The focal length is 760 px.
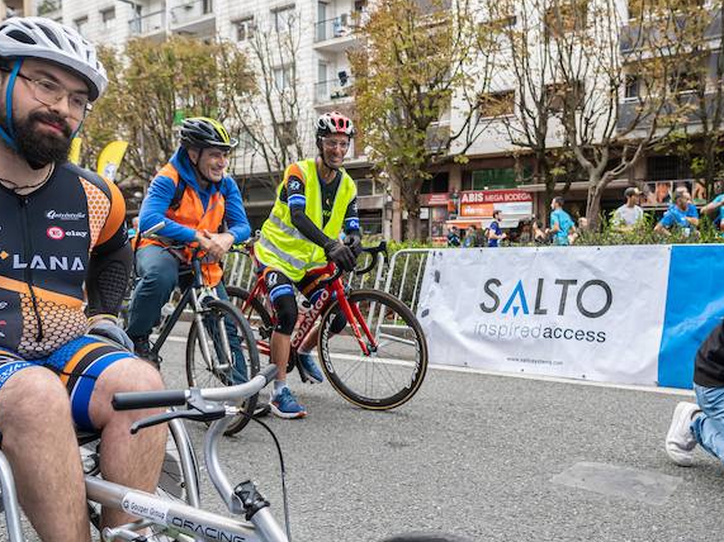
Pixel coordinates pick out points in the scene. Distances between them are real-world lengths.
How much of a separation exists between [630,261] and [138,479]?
5.51 m

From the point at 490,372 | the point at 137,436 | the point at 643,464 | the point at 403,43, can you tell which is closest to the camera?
the point at 137,436

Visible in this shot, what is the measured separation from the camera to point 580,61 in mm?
19876

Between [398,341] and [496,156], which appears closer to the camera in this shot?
[398,341]

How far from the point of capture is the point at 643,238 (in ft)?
26.9

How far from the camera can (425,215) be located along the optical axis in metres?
28.2

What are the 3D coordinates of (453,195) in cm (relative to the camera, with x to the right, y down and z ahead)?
(334, -262, 2711)

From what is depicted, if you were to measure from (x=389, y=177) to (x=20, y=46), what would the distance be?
2307cm

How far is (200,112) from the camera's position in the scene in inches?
1046

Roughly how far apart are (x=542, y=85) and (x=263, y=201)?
697 inches

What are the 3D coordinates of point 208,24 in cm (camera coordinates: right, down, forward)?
(-688, -1119, 3618)

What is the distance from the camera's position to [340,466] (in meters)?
3.83

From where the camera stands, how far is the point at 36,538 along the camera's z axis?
9.73ft

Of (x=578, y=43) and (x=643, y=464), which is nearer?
(x=643, y=464)

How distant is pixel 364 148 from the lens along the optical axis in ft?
79.9

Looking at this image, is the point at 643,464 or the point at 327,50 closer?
the point at 643,464

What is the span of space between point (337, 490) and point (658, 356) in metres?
3.87

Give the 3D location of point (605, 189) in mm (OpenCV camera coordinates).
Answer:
(7745, -2530, 23732)

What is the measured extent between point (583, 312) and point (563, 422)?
2.23 m

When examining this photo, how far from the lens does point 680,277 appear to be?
636cm

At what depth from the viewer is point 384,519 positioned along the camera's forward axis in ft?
10.1

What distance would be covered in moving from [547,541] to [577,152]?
17651 millimetres

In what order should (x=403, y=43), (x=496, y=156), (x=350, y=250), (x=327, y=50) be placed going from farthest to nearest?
(x=327, y=50)
(x=496, y=156)
(x=403, y=43)
(x=350, y=250)
